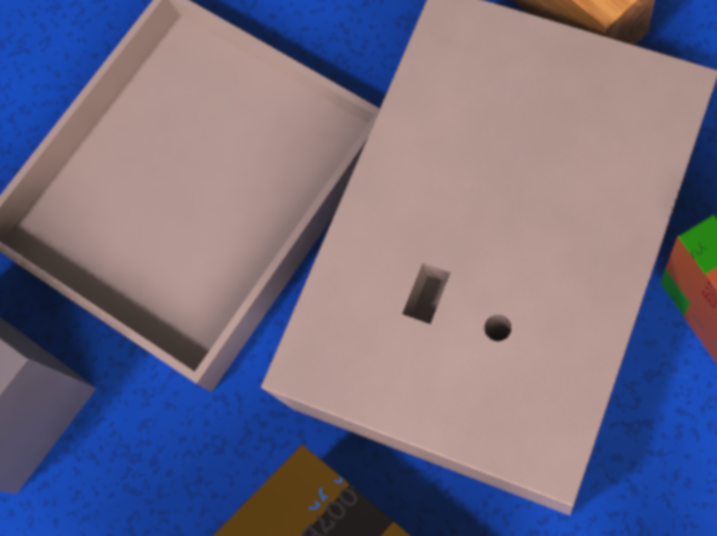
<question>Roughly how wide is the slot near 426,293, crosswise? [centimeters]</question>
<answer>1.3 centimeters</answer>
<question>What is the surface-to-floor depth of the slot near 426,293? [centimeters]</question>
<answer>2.2 centimeters</answer>
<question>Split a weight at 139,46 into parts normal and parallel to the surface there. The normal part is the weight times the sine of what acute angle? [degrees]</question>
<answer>0°</answer>
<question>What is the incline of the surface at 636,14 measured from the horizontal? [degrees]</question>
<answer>90°</answer>
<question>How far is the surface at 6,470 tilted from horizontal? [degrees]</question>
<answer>90°</answer>
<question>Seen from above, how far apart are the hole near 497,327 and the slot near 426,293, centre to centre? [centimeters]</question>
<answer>3.3 centimeters</answer>
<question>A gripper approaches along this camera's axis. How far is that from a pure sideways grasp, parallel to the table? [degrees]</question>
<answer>72°</answer>
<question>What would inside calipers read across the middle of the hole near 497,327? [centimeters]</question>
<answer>1.1 centimeters</answer>
